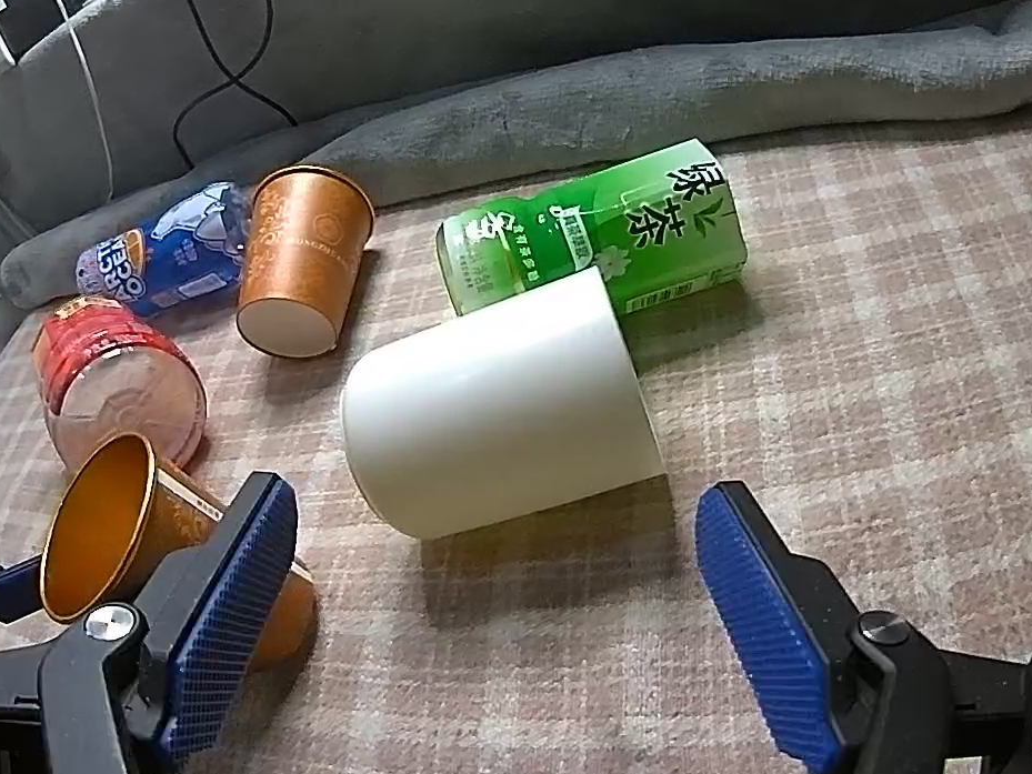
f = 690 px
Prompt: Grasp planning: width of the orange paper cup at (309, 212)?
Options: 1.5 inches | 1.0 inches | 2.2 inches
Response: 2.2 inches

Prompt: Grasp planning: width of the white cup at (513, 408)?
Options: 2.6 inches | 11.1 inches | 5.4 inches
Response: 2.6 inches

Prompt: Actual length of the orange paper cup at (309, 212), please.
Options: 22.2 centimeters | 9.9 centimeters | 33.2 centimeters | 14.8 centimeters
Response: 9.9 centimeters

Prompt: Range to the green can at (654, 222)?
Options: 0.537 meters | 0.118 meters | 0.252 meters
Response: 0.252 meters

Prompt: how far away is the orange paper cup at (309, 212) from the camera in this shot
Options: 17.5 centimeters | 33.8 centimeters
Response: 33.8 centimeters

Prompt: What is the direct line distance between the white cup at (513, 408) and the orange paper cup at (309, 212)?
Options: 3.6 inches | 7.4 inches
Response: 7.4 inches

